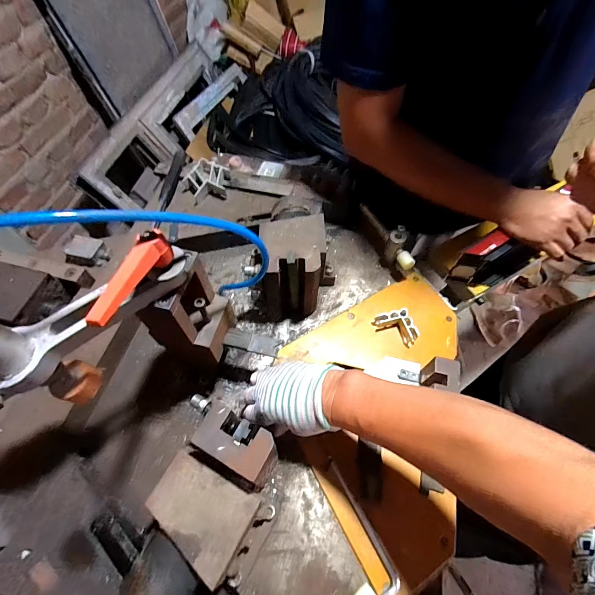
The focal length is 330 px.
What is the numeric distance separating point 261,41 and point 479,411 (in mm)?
1741

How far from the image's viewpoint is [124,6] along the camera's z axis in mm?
1205

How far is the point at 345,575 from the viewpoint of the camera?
379mm

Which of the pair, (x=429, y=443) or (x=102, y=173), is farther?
(x=102, y=173)

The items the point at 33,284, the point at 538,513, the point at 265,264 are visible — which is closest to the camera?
the point at 538,513

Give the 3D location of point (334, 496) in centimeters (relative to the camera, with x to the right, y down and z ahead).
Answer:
(4.7, 25.7, 41.9)

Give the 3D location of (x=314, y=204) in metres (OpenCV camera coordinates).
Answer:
(0.032, -0.173, 0.611)

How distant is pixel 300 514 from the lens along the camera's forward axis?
1.344ft

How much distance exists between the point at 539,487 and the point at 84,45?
5.111ft

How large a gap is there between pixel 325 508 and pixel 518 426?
0.28 meters

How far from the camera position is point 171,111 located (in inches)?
50.67

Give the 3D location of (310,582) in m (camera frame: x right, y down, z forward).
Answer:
(0.015, 0.332, 0.376)

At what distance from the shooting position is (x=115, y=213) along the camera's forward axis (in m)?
0.25

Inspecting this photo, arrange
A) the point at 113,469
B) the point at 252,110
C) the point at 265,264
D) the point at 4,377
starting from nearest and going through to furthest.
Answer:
the point at 4,377 → the point at 265,264 → the point at 113,469 → the point at 252,110

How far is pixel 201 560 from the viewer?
1.028 ft

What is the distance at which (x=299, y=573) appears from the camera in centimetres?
37.9

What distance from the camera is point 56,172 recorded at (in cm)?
117.9

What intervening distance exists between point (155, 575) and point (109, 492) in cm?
13.8

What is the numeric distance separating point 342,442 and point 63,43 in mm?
1426

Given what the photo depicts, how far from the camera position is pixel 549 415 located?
440 millimetres

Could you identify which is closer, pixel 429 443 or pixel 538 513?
pixel 538 513

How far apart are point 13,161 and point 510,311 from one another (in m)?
1.97

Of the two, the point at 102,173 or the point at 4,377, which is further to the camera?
the point at 102,173
